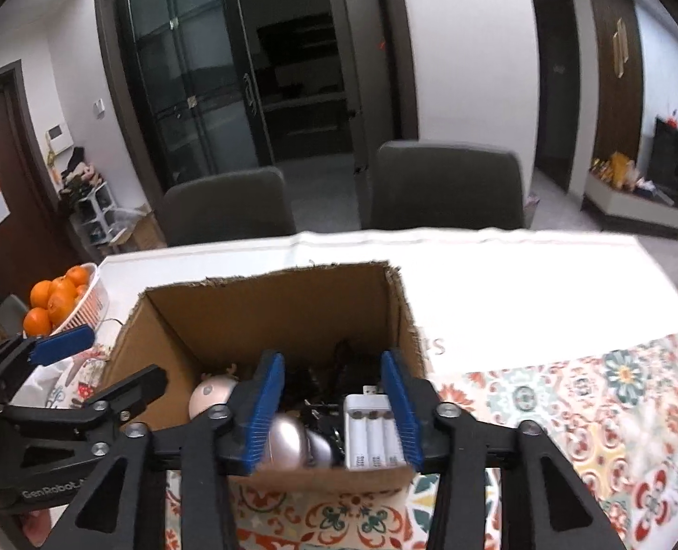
Depth check: is the white tabletop at (537, 288) in front of the battery charger at (374, 433) from the camera's point of view?
Options: Yes | No
Answer: No
Depth check: is point (485, 268) in front of point (253, 360) from the camera's point of view?
Options: No | Yes
Answer: No
Depth check: is point (226, 425) in front of point (384, 292) from the camera's point of view?
Options: No | Yes
Answer: Yes
Depth check: is point (219, 87) in front of point (302, 465) from the camera's point of view?
Options: No | Yes
Answer: No
